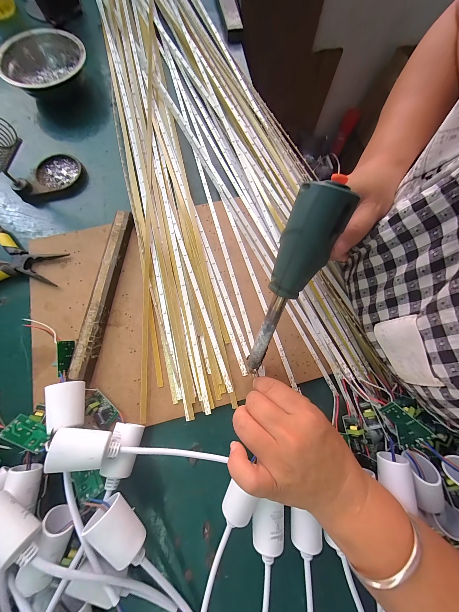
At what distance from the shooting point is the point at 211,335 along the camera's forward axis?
0.828 ft

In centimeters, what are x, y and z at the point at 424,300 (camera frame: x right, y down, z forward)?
(16.0, -0.4, 17.6)

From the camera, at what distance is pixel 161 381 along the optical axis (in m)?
0.246

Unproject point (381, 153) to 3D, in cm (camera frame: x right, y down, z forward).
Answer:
(15.1, -15.2, 21.3)

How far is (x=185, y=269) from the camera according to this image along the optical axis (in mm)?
276

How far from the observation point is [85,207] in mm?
307

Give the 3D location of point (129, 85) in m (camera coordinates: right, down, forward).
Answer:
(-0.160, -0.352, 0.343)

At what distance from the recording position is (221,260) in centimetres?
28.7

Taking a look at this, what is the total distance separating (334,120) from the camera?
846mm

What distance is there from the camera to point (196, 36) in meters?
0.347

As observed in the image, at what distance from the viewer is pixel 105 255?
0.888 feet

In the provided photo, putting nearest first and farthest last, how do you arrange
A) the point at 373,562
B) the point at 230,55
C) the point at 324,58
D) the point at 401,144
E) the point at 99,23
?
1. the point at 373,562
2. the point at 401,144
3. the point at 230,55
4. the point at 99,23
5. the point at 324,58

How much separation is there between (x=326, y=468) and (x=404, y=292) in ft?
0.524

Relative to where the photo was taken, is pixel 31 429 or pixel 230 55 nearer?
pixel 31 429

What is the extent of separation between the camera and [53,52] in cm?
34.9

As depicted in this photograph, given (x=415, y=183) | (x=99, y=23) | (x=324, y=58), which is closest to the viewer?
(x=415, y=183)

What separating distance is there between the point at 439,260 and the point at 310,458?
0.181 meters

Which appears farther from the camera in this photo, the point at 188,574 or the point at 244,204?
the point at 244,204

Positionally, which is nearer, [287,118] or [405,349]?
[405,349]

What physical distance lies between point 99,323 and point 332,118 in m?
1.103

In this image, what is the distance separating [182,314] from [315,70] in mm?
943

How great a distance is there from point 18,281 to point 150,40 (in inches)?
18.44

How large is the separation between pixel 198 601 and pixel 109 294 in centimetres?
31.7
